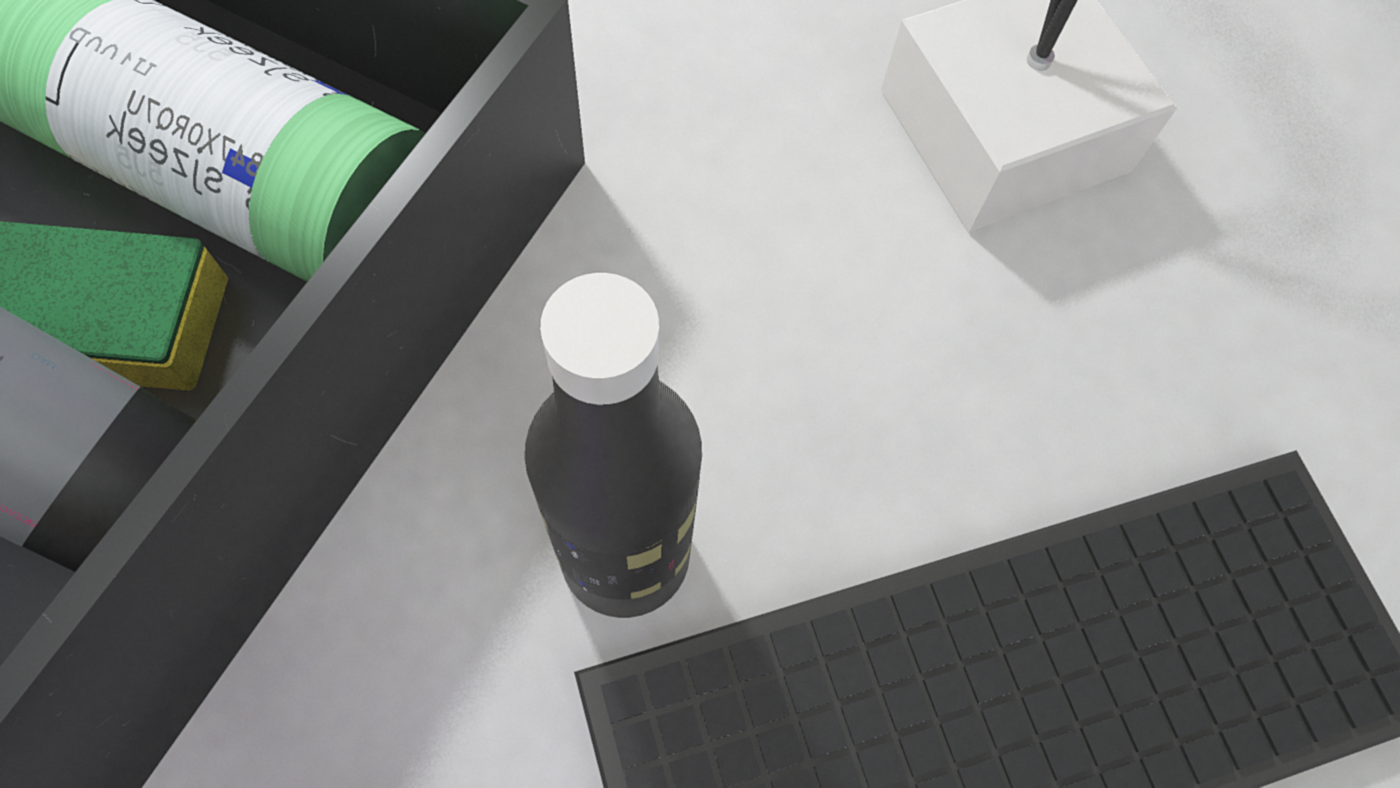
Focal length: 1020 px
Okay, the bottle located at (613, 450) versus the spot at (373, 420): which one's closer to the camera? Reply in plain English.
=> The closer one is the bottle located at (613, 450).
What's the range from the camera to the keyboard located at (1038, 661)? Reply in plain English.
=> 44.4 centimetres, roughly.
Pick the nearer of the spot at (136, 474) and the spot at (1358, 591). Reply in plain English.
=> The spot at (136, 474) is in front.
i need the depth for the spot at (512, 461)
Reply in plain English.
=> About 48.8 centimetres from the camera.
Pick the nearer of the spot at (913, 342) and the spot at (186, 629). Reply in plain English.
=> The spot at (186, 629) is closest.
